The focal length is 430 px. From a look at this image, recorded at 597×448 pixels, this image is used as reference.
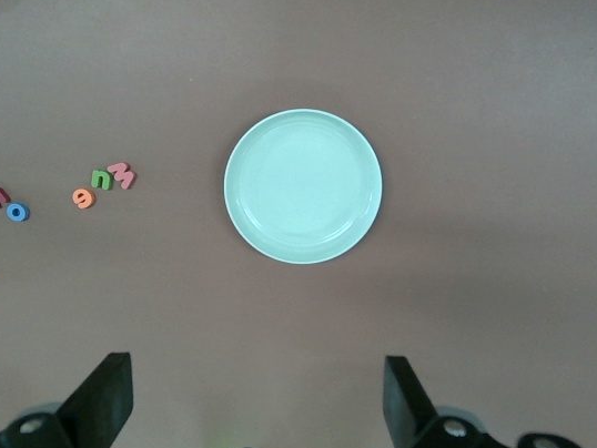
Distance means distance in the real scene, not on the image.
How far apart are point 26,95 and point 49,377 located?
416 mm

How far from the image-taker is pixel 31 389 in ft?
2.147

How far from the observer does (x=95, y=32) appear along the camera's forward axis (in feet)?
1.678

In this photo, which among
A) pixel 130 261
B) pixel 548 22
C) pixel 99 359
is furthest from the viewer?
pixel 99 359

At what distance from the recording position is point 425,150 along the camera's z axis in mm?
548

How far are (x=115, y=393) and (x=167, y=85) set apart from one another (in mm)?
466

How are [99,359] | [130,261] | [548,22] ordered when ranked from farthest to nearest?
[99,359] → [130,261] → [548,22]

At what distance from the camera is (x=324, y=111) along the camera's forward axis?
1.757 ft

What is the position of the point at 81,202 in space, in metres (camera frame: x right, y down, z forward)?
(-0.291, -0.029, 0.567)

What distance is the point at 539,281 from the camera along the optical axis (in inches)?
23.45

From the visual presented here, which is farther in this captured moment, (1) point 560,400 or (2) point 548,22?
(1) point 560,400

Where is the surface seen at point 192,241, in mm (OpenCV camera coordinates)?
(-145, 23, 585)

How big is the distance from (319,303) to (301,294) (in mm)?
28

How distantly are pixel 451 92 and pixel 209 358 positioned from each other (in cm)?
49.5

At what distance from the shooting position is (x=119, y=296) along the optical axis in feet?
2.002

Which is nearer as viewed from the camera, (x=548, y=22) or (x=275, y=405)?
(x=548, y=22)

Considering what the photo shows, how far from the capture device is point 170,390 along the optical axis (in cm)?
65.2

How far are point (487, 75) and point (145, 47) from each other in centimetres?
42.2

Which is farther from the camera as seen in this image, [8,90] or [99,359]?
[99,359]

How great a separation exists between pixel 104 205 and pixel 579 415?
0.752 meters

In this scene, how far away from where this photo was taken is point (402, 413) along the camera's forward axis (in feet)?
0.413

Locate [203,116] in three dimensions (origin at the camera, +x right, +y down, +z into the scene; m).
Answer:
(-0.121, -0.136, 0.539)

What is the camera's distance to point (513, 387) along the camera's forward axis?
641 millimetres
